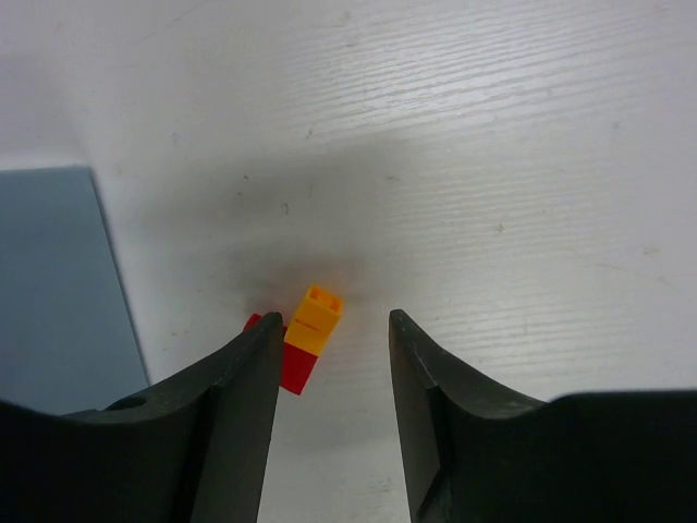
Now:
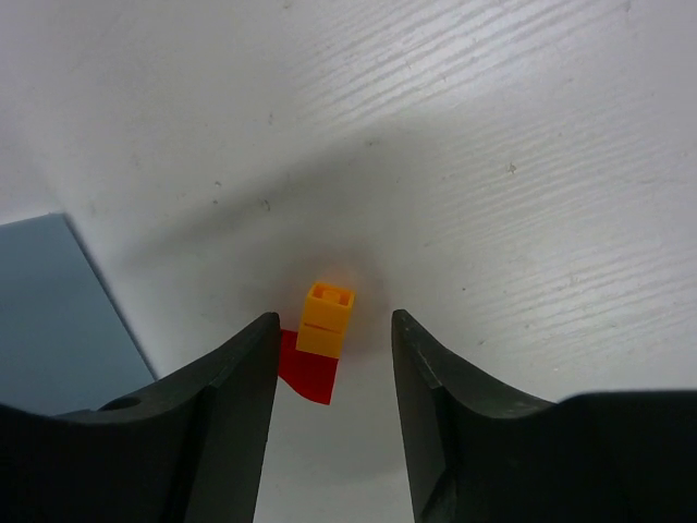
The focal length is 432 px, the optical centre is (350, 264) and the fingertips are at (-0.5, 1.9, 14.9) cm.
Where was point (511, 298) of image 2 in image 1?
[474, 334]
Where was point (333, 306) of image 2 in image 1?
[325, 310]
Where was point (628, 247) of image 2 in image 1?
[575, 314]
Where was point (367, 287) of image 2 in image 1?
[355, 298]
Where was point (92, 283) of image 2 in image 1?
[100, 244]
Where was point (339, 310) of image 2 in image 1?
[329, 314]
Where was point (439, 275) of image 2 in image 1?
[419, 301]
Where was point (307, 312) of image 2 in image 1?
[301, 310]
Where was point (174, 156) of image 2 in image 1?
[212, 142]
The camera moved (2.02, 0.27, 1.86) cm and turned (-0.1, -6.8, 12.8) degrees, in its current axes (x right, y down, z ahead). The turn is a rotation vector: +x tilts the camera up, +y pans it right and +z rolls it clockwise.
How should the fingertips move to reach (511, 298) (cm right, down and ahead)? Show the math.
In image 1: (474, 334)
Lens distortion: small
With the camera's turn undone = (474, 334) rotated by (0.1, 6.8, -12.8) degrees = (544, 300)
Shift in x = 544 − 511 = 33 px
Pixels from centre = 544 − 350 = 194 px
Depth = (focal length × move right − pixels from centre × move ahead) / shift = (432 × 2.02 − 194 × 1.86) / 33 = (872.64 − 360.84) / 33 = 511.8 / 33 = 15.5 cm
Right of the camera = (x − centre x) × depth / focal length = (511 − 350) × 15.5 / 432 = 5.8 cm
Down from the camera = (y − centre y) × depth / focal length = (298 − 264) × 15.5 / 432 = 1.2 cm
From the fingertips = (right, down, depth) − fingertips = (5.8, 1.2, 15.5) − (-0.5, 1.9, 14.9) = (6.3, -0.7, 0.6) cm
Would closing now pinch that exact spot? no
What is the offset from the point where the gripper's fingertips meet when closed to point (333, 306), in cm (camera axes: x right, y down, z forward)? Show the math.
In image 1: (325, 310)
Lens distortion: small
With the camera's turn undone = (325, 310) rotated by (0.1, 6.8, -12.8) degrees = (387, 308)
Shift in x = 387 − 333 = 54 px
Pixels from centre = 387 − 350 = 37 px
Depth = (focal length × move right − pixels from centre × move ahead) / shift = (432 × 2.02 − 37 × 1.86) / 54 = (872.64 − 68.82) / 54 = 803.82 / 54 = 14.9 cm
Right of the camera = (x − centre x) × depth / focal length = (333 − 350) × 14.9 / 432 = -0.6 cm
Down from the camera = (y − centre y) × depth / focal length = (306 − 264) × 14.9 / 432 = 1.4 cm
From the fingertips = (right, down, depth) − fingertips = (-0.6, 1.4, 14.9) − (-0.5, 1.9, 14.9) = (-0.1, -0.5, 0.0) cm
Would closing now pinch that exact spot? yes
